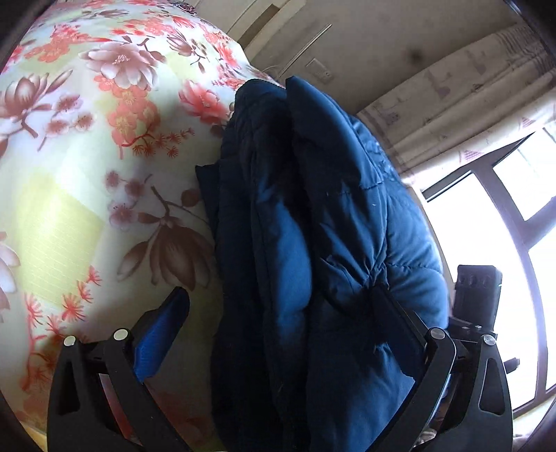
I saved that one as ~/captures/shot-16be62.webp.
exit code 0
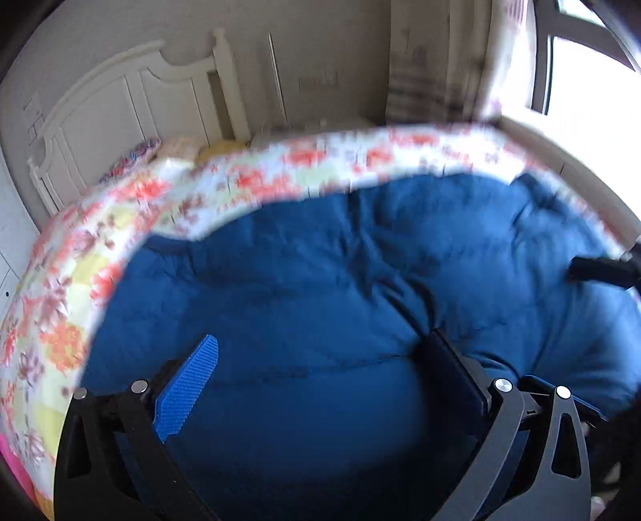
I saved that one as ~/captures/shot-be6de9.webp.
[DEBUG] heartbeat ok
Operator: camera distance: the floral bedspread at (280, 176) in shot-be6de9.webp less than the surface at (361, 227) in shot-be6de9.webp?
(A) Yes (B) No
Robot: B
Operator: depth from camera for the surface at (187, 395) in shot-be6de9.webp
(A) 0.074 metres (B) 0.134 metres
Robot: A
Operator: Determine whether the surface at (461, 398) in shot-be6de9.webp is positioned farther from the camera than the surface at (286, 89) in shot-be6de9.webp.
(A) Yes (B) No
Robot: B
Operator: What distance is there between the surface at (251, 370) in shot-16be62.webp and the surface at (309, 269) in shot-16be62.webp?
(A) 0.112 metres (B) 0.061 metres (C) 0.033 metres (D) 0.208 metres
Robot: B
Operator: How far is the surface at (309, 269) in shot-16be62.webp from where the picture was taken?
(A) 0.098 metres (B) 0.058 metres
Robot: A
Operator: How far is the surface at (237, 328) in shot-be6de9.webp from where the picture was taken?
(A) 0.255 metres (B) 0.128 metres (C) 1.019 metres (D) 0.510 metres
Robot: B
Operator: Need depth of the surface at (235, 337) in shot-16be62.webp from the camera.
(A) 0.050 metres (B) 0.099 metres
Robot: B
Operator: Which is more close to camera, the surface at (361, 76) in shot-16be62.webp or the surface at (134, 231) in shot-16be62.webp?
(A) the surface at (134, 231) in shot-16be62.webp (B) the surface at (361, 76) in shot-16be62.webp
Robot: A
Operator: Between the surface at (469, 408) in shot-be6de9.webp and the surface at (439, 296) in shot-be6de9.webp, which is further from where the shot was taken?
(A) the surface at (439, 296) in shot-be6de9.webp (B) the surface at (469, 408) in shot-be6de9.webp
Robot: A
